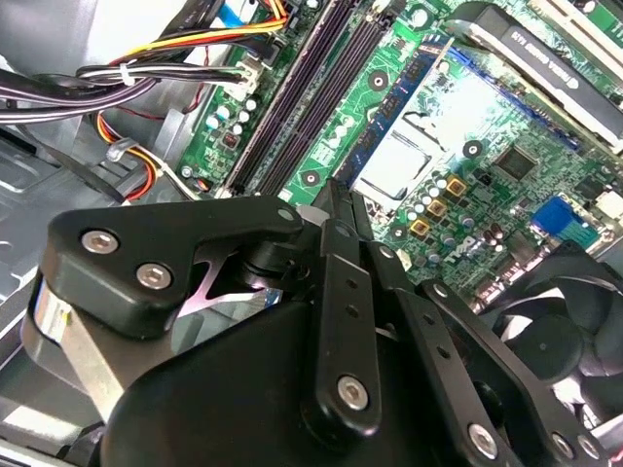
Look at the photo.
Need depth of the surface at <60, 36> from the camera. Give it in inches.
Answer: 9.6 in
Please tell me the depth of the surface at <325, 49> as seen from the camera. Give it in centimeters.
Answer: 21.6 cm
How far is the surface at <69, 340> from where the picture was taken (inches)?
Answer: 2.9 in
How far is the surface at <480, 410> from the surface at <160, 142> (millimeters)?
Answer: 250 mm
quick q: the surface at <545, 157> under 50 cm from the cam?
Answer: Yes
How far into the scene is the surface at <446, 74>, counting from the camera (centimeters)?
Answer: 22.4 cm
